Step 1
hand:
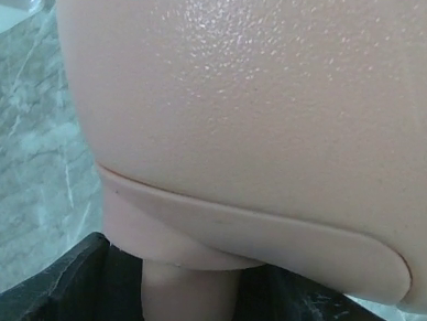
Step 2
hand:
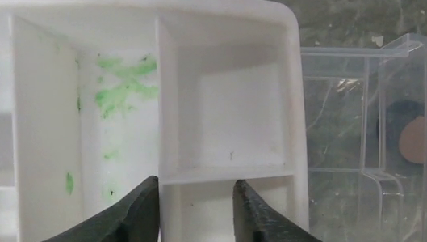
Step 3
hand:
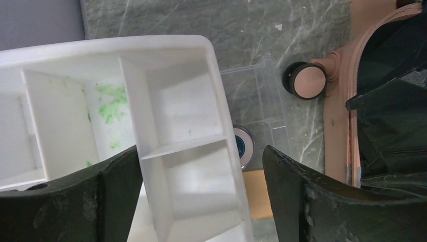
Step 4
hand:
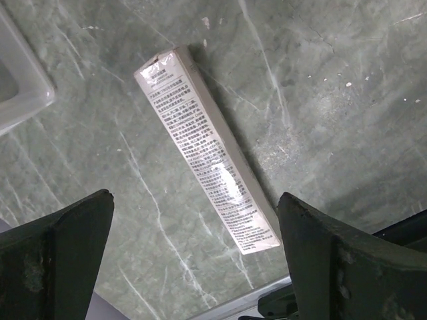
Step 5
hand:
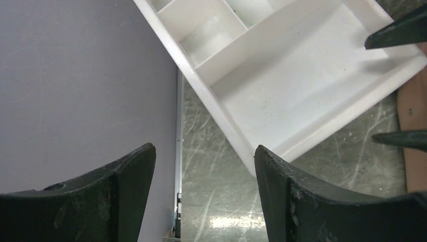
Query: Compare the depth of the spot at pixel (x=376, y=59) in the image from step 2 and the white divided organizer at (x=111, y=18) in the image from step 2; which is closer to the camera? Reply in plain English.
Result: The white divided organizer at (x=111, y=18) in the image from step 2, I think.
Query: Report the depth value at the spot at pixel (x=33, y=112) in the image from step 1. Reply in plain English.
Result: 34 centimetres or so.
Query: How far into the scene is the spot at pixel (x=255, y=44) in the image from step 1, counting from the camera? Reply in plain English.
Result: Depth: 8 centimetres.
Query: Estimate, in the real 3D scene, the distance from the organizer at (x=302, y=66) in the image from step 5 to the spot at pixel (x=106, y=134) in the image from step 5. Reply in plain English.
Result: roughly 24 centimetres
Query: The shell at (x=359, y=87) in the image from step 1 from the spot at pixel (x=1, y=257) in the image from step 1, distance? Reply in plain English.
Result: About 36 centimetres apart.
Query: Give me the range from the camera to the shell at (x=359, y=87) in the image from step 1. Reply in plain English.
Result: The shell at (x=359, y=87) in the image from step 1 sits about 8 centimetres away.
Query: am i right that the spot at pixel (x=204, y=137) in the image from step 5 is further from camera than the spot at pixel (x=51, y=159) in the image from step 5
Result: Yes
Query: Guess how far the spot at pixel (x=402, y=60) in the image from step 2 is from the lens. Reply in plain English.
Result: 37 centimetres from the camera.
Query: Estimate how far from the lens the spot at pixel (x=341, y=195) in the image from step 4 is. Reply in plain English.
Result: Estimated at 23 centimetres.
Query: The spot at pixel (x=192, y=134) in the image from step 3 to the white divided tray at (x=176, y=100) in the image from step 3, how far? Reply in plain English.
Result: That's roughly 3 centimetres.
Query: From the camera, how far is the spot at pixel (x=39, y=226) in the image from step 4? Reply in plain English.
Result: 9 centimetres from the camera.
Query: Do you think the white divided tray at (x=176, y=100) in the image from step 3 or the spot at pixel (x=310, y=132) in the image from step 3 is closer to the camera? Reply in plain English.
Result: The closer one is the white divided tray at (x=176, y=100) in the image from step 3.
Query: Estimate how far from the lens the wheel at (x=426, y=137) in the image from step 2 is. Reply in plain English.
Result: Approximately 32 centimetres.
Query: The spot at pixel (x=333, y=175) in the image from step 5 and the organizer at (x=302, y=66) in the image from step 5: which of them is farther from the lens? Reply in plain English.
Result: That's the spot at pixel (x=333, y=175) in the image from step 5.
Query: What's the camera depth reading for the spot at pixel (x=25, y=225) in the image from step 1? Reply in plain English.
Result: About 36 centimetres.
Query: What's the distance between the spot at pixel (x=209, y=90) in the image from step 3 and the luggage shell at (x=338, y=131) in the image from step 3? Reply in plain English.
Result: Roughly 22 centimetres in a straight line.
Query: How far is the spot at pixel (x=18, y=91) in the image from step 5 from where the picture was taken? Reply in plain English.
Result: 17 centimetres from the camera.
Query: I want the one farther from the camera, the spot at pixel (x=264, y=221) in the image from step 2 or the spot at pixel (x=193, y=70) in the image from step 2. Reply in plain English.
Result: The spot at pixel (x=193, y=70) in the image from step 2 sits farther back.
